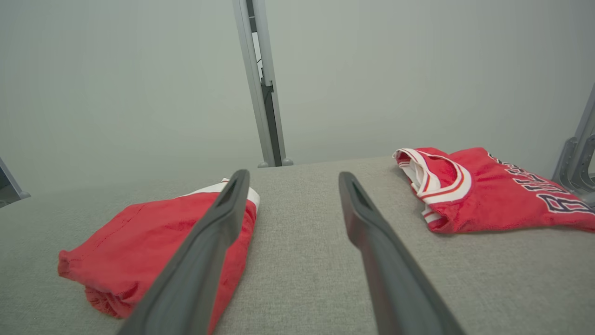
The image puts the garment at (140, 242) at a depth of 205 millimeters.
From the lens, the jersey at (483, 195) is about 267 millimeters away.
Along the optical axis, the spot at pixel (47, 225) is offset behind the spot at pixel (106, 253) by 163 millimeters.
